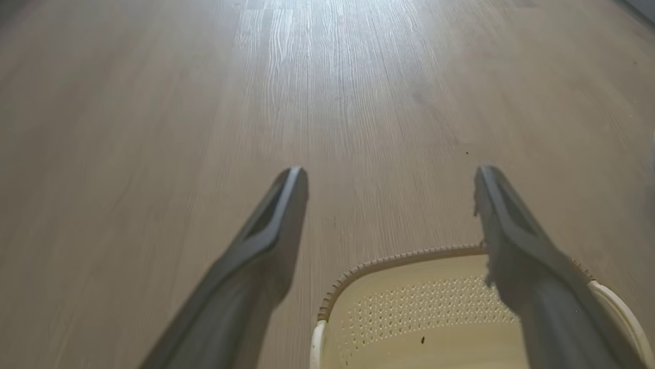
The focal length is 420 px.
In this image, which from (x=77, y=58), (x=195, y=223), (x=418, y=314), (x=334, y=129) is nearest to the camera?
(x=418, y=314)

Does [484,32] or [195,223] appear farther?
[484,32]

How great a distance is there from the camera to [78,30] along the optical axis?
117.4 cm

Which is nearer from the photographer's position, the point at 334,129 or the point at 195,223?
the point at 195,223

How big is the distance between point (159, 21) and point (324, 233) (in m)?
0.860

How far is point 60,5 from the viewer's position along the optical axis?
1.277 meters

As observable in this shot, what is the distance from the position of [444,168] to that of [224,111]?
1.533 feet

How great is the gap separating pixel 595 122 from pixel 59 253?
3.242ft

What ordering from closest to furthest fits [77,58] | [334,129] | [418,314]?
1. [418,314]
2. [334,129]
3. [77,58]

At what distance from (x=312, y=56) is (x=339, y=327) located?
2.405 ft

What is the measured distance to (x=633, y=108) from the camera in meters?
0.834

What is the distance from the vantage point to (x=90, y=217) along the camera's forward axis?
74.8cm

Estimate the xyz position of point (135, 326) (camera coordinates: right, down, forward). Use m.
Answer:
(-0.244, 0.180, 0.618)

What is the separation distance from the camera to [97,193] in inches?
30.70

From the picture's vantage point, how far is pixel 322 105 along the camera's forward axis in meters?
0.903

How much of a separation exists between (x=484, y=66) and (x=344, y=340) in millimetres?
754

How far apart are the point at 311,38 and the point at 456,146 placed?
0.524m

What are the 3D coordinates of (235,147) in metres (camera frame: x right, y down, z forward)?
(-0.170, -0.071, 0.831)

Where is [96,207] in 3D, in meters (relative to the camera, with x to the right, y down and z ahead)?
(-0.369, 0.033, 0.759)

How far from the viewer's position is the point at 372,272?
0.459 metres

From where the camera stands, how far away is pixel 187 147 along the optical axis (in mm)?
840

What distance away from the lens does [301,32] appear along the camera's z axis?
1123 mm

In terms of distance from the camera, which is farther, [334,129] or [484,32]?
[484,32]
